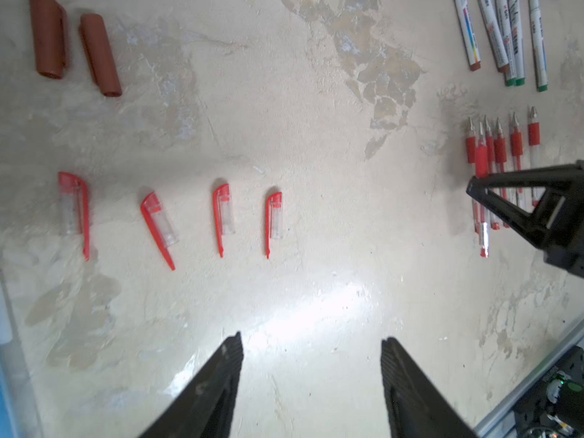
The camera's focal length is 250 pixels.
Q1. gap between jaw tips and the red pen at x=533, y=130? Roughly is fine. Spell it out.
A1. forty-three centimetres

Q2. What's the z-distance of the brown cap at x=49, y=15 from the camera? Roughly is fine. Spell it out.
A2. fourteen centimetres

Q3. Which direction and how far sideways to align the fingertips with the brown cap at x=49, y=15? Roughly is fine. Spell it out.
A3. fifteen centimetres to the left

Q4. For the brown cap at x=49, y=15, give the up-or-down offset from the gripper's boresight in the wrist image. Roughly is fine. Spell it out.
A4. twelve centimetres up

